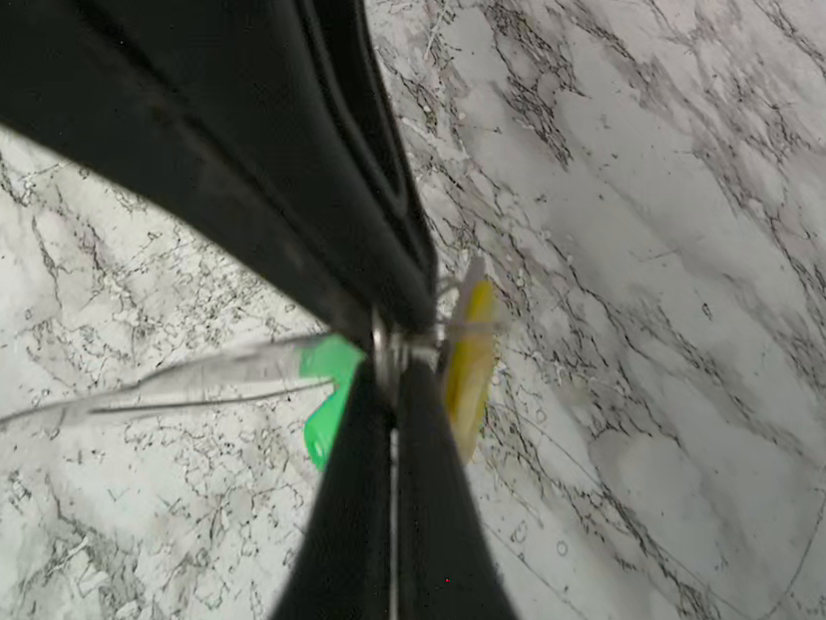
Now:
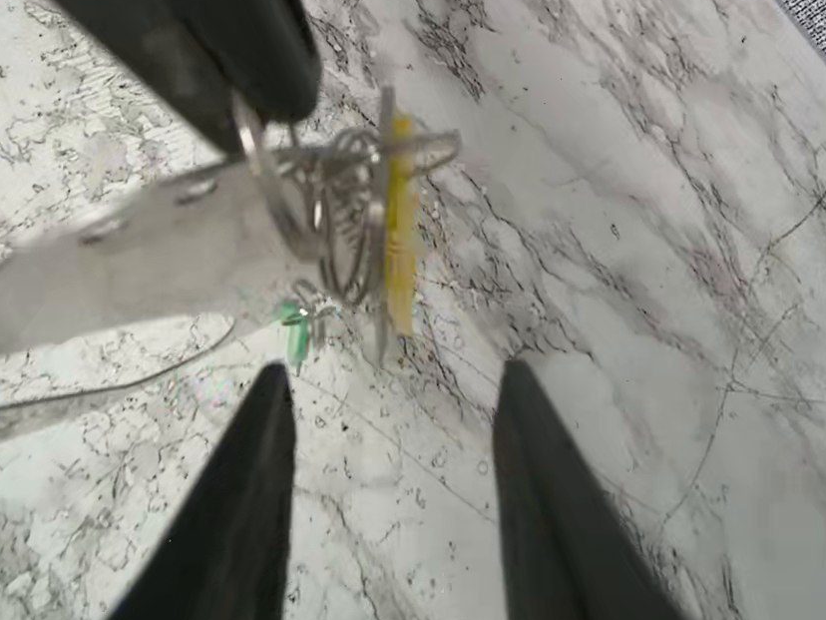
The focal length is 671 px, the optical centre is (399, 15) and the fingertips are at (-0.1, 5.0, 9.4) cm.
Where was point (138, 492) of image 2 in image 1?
[232, 536]
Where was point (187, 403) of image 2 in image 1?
[278, 454]
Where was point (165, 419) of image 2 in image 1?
[258, 468]
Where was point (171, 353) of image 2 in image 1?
[264, 403]
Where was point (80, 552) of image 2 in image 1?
[179, 587]
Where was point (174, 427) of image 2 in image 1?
[266, 476]
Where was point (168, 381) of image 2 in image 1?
[261, 430]
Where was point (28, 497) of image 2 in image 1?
[136, 529]
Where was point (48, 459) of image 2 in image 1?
[154, 495]
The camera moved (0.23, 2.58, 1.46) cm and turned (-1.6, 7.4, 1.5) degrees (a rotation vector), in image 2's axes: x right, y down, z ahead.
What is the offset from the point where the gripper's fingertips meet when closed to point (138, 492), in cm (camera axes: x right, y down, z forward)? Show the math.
Match in image 1: (232, 536)
Lens distortion: small, but non-square pixels can throw off triangulation
Depth ≈ 28.6 cm
Right of the camera ≈ -11.1 cm
Down from the camera ≈ 19.1 cm
Offset = (right, down, depth) - fingertips = (-11.1, 19.1, 28.6) - (-0.1, 5.0, 9.4) = (-11.0, 14.1, 19.2) cm
Would closing now pinch that exact spot? no
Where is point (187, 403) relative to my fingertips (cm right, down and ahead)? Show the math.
Match in image 1: (278, 454)
Lens distortion: small, but non-square pixels can throw off triangulation
Depth ≈ 30.7 cm
Right of the camera ≈ -9.7 cm
Down from the camera ≈ 16.7 cm
Offset = (right, down, depth) - fingertips = (-9.7, 16.7, 30.7) - (-0.1, 5.0, 9.4) = (-9.6, 11.7, 21.3) cm
Would closing now pinch that exact spot? no
